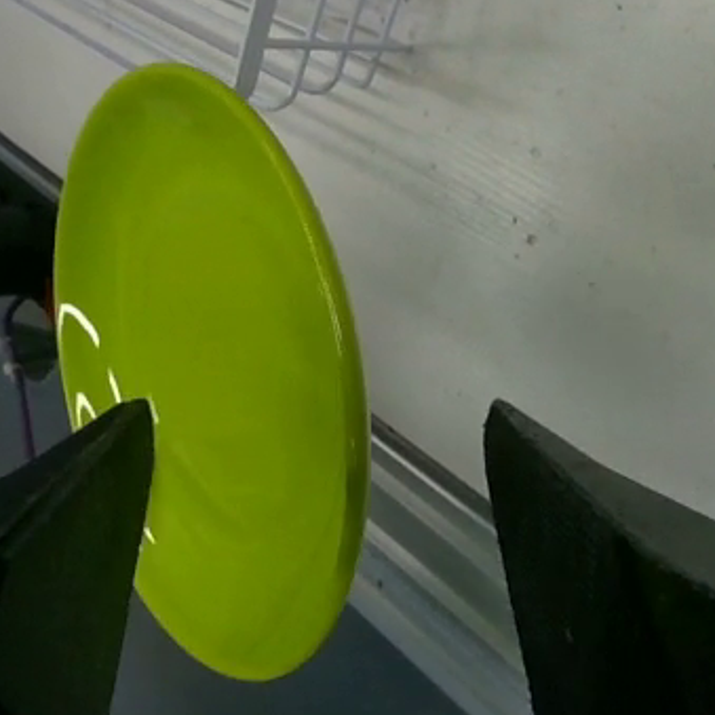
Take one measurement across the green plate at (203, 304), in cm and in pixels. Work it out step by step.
Actual span ≈ 14.1 cm
Edges: (151, 68), (273, 676)
Apparent span = √((273 - 151)² + (676 - 68)²) = 620 px
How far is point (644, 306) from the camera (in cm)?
31.5
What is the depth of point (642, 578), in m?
0.076
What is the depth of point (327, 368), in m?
0.167
